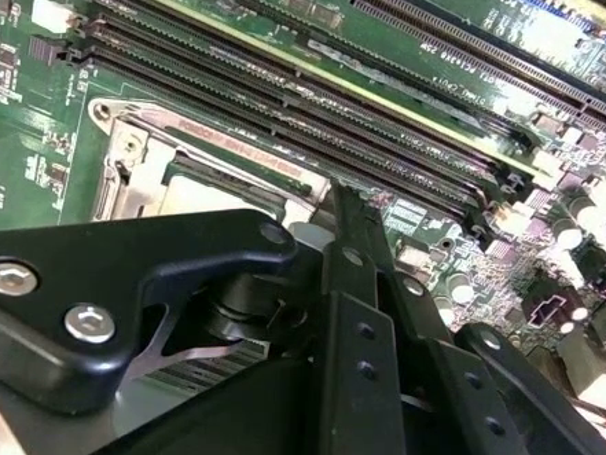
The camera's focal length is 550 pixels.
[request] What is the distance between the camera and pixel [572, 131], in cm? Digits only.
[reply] 17.1
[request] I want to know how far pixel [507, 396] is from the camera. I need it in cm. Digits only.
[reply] 10.3
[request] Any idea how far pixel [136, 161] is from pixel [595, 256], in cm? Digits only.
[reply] 16.3
